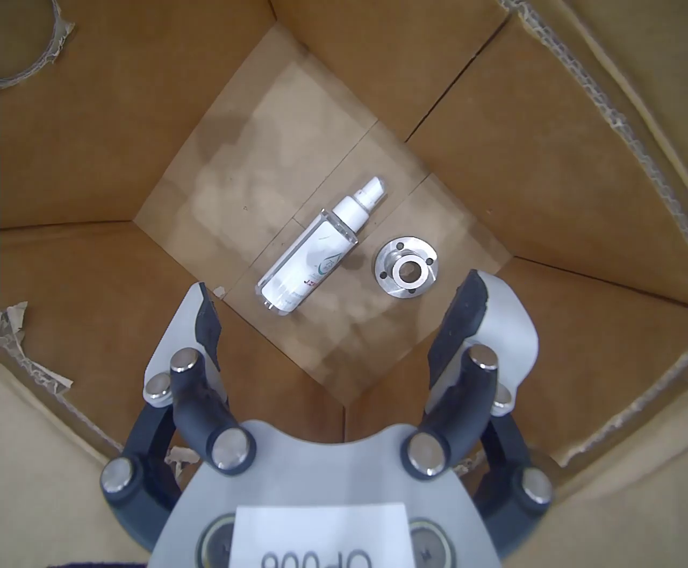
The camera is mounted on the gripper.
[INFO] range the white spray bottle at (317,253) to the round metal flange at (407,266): 82 mm.
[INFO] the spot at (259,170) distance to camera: 228 mm.
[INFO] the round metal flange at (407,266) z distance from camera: 227 mm.
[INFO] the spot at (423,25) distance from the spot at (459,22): 19 mm.
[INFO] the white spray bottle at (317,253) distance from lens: 206 mm.
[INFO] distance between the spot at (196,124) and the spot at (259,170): 67 mm.
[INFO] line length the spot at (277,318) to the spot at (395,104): 207 mm.
